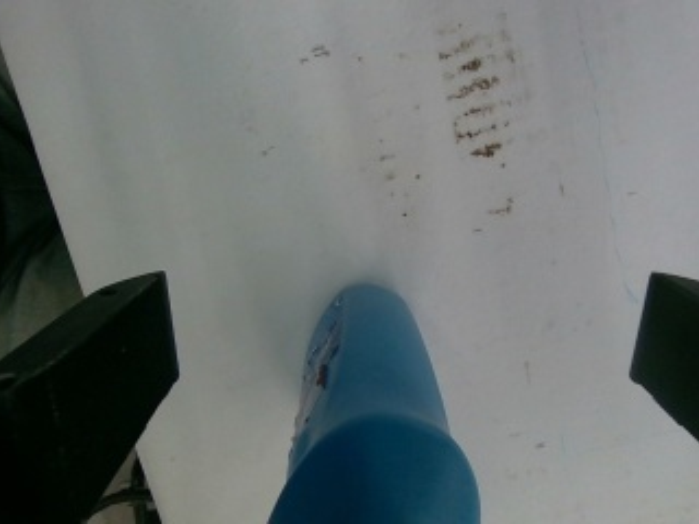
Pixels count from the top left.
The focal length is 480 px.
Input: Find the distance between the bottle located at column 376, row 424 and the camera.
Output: roughly 11.8 cm
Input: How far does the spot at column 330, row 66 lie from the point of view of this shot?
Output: roughly 25.3 cm
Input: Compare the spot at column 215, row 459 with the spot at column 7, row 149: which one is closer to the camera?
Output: the spot at column 215, row 459
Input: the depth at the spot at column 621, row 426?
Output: roughly 28.1 cm
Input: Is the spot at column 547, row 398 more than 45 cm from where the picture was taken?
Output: no
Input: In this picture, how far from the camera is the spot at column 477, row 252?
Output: roughly 26.7 cm
